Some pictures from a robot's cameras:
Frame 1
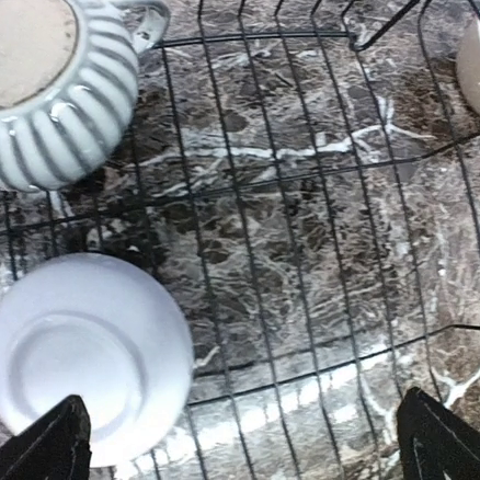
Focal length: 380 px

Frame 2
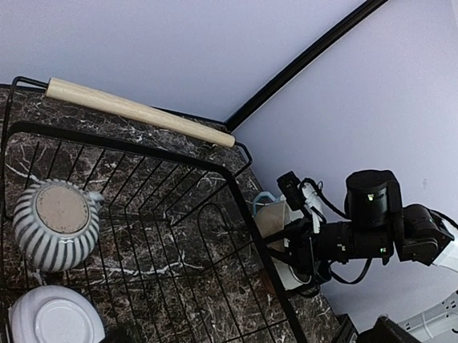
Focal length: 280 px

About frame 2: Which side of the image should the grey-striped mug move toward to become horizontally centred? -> right
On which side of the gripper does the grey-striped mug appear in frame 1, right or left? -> left
